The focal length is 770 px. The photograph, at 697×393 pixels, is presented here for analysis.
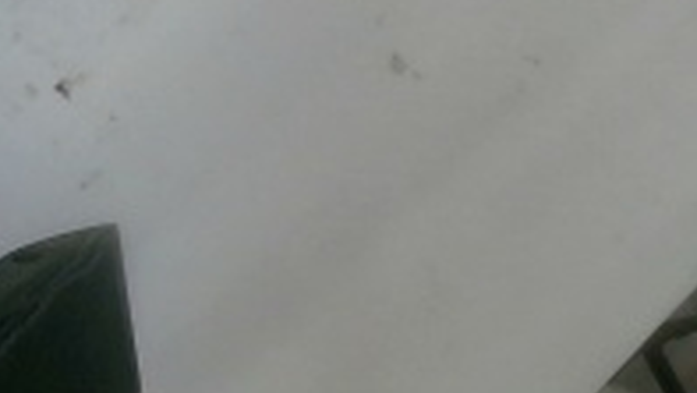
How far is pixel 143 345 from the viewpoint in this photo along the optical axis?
0.333 metres

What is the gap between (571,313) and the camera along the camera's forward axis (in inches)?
12.86

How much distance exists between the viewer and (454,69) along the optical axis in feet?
1.104

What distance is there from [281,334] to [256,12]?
0.140 m

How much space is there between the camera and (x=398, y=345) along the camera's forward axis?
1.080 feet

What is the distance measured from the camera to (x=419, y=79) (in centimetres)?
33.7

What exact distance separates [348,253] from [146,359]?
9.7cm

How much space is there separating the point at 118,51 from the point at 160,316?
0.380ft

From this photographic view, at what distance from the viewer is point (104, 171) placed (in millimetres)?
339

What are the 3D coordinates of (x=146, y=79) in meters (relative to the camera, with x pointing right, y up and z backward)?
(-0.086, 0.050, -0.341)

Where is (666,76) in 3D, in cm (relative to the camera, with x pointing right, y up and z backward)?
(14.1, 5.3, -33.3)

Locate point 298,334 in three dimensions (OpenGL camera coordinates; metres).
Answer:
(-0.021, -0.060, -0.331)

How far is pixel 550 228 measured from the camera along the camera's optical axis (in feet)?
1.082

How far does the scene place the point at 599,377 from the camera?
1.064 ft

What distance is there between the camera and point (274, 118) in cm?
33.8

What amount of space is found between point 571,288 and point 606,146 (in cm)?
6.4

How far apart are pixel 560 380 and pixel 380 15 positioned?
177mm

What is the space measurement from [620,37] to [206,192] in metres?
0.194
